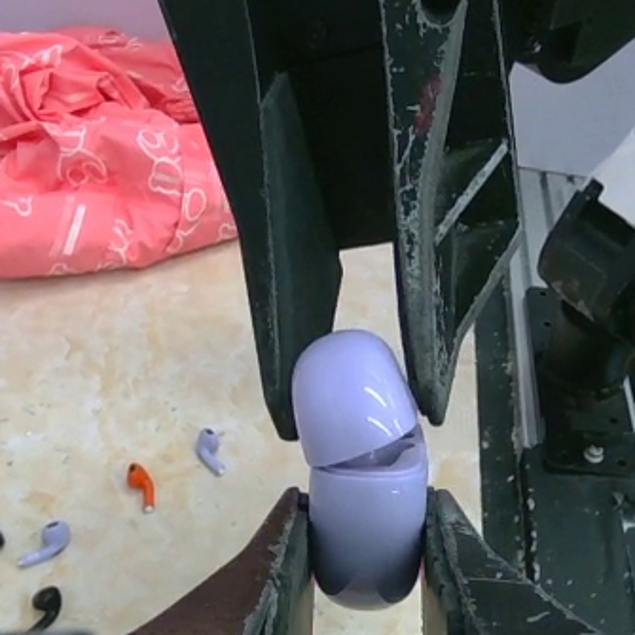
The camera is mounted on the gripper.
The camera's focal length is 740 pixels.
<question>I'd like to know the width of the lilac charging case @ 355,412. A rough figure will do.</question>
<answer>2 centimeters</answer>
<question>Estimate the camera's range to the tiny lilac earbud @ 57,535. A rough figure will do.</question>
<answer>43 centimeters</answer>
<question>Estimate the distance between the camera and the lilac charging case @ 355,412. A rough figure will do.</question>
<answer>12 centimeters</answer>
<question>What is the true length of the lilac charging case @ 355,412, not its size in pixels? A rough figure will do.</question>
<answer>5 centimeters</answer>
